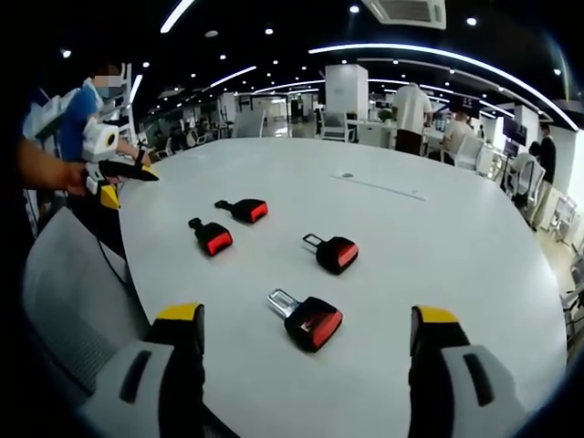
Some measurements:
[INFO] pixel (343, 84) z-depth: 408.6 centimetres.
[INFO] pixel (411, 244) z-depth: 29.8 centimetres.
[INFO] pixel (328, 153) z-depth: 84.5 centimetres.
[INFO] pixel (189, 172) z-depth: 77.3 centimetres.
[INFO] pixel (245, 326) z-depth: 19.4 centimetres.
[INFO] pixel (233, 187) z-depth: 55.0 centimetres.
